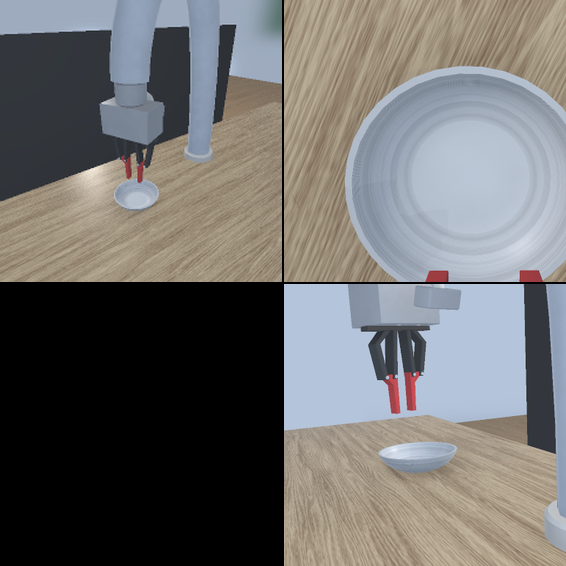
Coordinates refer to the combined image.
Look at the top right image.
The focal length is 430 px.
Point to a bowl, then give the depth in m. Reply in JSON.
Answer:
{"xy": [468, 182], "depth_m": 0.206}

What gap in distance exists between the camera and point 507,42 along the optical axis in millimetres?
195

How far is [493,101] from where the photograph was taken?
0.628 ft

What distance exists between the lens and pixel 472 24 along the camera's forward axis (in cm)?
19.6

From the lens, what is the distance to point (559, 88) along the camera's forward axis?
0.640 feet

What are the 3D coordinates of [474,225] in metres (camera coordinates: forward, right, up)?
(0.210, 0.025, -0.042)

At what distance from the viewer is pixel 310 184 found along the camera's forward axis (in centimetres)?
22.2

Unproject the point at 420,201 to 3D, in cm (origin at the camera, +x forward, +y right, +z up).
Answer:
(21.1, -0.2, -3.0)

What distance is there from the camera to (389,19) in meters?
0.201

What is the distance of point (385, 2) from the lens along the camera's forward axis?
200 mm

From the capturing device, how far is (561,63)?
0.633 ft
